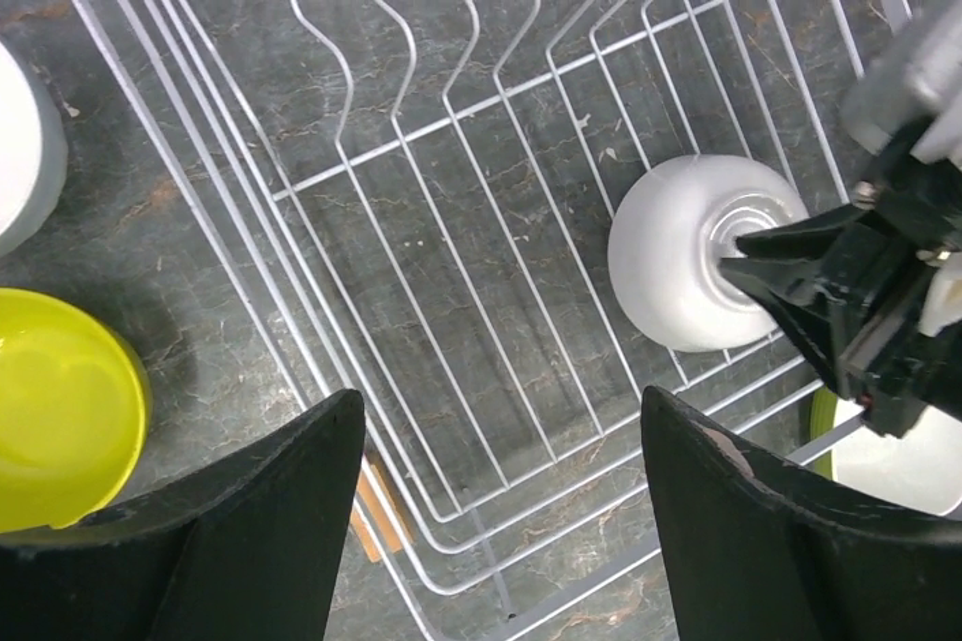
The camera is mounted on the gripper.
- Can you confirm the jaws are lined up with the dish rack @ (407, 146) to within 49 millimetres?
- no
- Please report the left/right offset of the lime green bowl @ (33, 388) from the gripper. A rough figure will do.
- left 233 millimetres
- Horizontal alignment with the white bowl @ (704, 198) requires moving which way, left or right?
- right
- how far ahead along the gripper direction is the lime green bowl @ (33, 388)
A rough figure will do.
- 83 millimetres
